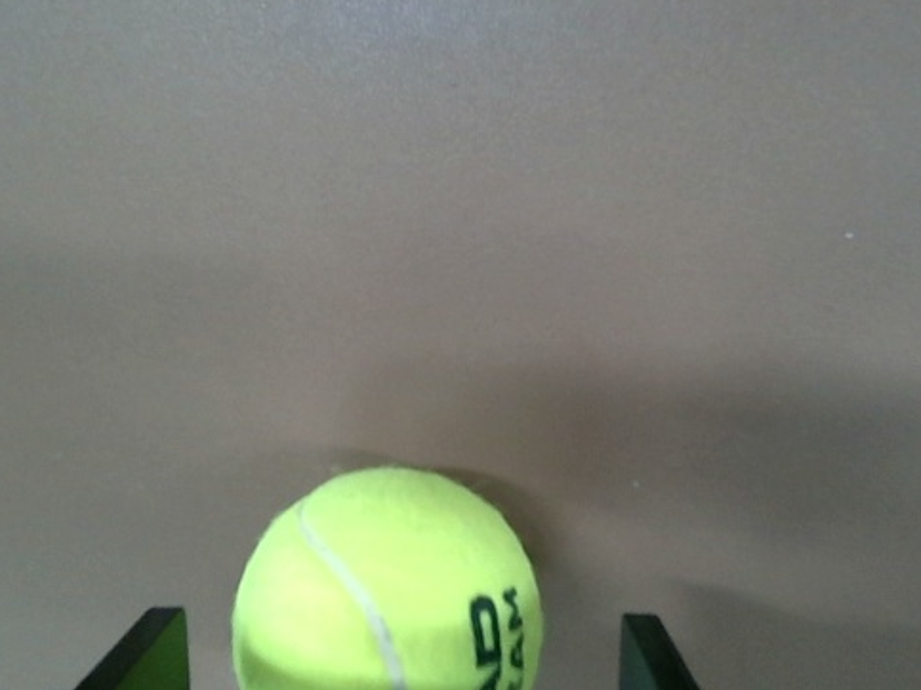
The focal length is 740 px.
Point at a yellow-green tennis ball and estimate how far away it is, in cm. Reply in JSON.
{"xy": [388, 616], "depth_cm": 13.1}
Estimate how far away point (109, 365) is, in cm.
19.1
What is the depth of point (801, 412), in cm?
16.7
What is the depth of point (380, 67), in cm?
16.5
